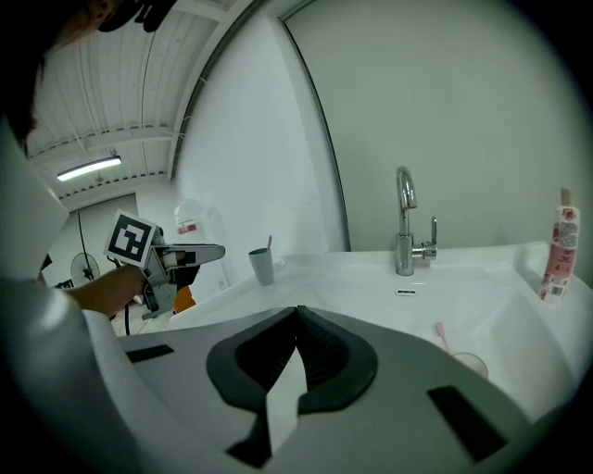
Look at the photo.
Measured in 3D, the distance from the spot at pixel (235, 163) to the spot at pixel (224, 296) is 0.744 m.
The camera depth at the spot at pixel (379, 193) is 0.470 m.
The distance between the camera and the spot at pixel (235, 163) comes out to 0.754 m.
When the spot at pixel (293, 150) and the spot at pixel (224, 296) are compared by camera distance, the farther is the spot at pixel (293, 150).
